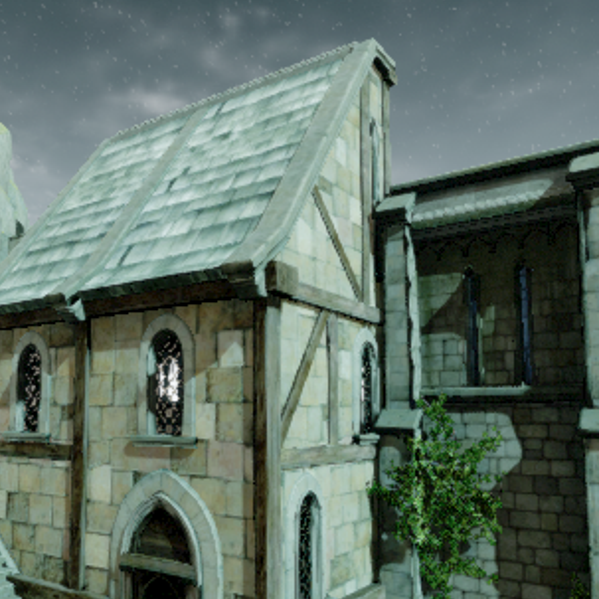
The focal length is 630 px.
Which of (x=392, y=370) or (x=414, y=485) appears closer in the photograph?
(x=414, y=485)

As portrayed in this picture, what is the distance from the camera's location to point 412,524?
12.1 m

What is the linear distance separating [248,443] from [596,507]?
5.96 metres

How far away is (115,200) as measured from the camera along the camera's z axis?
15.0 meters

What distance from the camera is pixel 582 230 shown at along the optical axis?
1216 cm

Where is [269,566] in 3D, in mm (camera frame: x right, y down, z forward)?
(-470, 4069, 9349)

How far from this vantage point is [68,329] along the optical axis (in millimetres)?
12536

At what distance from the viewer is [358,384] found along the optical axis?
42.0ft

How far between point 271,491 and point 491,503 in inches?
190

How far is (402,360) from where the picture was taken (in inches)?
529

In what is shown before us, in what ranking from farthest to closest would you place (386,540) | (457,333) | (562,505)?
(457,333) > (386,540) > (562,505)

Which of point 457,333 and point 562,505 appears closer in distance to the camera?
point 562,505

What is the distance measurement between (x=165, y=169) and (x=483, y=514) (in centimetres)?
1010

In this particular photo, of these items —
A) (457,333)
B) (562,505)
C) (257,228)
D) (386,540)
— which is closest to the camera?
(257,228)

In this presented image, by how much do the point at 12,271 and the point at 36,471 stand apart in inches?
203

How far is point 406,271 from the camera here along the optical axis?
1370 cm

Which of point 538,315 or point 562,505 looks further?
point 538,315

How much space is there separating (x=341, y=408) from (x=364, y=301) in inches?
97.1

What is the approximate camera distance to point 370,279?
548 inches

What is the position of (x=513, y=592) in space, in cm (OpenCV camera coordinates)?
(384, 537, 1172)

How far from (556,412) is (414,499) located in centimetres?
306

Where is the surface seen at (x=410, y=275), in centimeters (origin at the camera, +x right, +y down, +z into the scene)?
(225, -45, 1370)

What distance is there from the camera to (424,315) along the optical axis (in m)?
13.8
